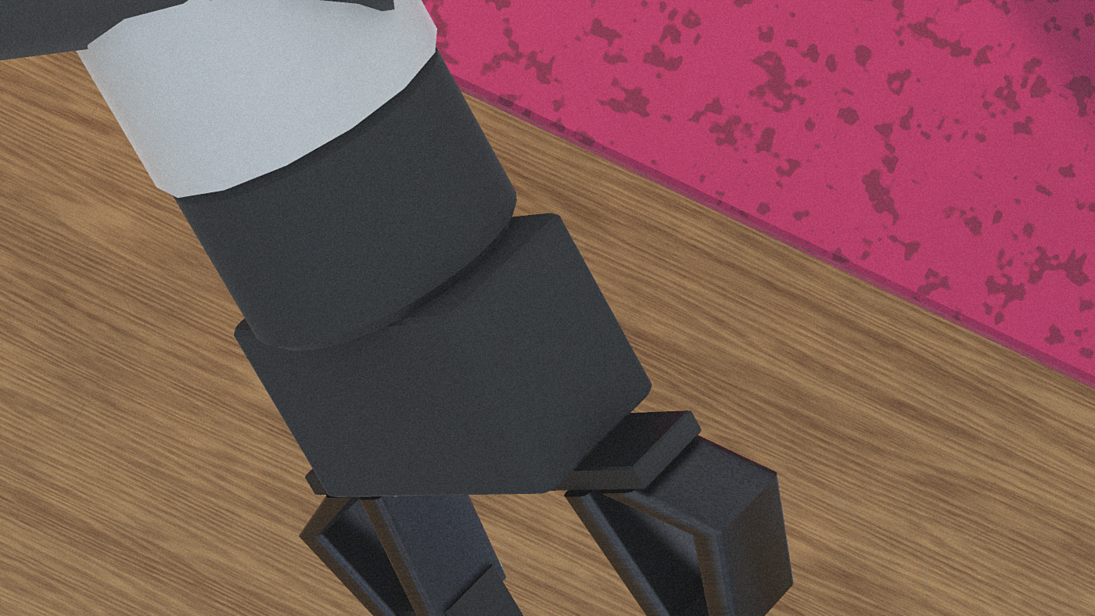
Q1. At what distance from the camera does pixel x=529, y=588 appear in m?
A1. Around 1.96 m

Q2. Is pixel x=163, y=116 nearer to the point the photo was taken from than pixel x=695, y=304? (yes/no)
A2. Yes

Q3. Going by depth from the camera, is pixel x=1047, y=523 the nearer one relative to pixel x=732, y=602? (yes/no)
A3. No

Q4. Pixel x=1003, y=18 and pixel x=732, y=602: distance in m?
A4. Around 0.38 m

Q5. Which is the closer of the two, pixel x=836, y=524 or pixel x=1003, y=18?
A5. Pixel x=1003, y=18

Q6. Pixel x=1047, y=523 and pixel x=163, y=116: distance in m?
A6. Around 1.25 m

